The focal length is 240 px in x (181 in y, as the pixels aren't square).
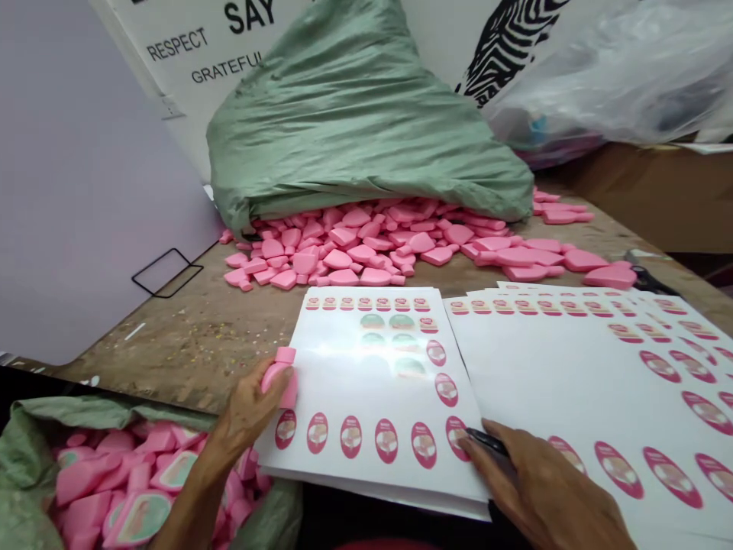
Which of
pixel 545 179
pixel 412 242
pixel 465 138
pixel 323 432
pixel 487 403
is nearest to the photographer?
pixel 323 432

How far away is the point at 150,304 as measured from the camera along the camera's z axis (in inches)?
18.79

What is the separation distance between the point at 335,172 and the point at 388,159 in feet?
0.462

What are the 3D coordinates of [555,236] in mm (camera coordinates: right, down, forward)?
(442, -122, 661)

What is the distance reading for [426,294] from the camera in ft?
1.565

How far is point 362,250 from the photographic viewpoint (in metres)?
0.553

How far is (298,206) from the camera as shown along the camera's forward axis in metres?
0.542

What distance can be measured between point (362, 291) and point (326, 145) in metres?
0.505

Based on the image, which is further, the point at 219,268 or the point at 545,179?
the point at 545,179

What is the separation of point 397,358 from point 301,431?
172 millimetres

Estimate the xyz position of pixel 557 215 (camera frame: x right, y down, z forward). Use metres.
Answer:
(0.474, -0.200, 0.701)

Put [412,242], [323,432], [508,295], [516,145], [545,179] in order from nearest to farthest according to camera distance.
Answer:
1. [323,432]
2. [508,295]
3. [412,242]
4. [516,145]
5. [545,179]

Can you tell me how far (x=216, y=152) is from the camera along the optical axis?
61.3 centimetres

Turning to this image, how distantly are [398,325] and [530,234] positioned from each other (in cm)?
50.0

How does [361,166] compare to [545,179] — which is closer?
[361,166]

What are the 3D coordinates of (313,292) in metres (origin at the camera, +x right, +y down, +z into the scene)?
(-0.109, 0.048, 0.481)

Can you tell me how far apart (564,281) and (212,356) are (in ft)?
2.247

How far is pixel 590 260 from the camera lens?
0.551 meters

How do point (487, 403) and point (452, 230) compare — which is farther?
point (452, 230)

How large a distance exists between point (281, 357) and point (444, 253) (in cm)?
44.5

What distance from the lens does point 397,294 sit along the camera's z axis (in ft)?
1.558

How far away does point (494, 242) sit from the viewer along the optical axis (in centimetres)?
56.7

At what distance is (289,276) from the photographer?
0.518m
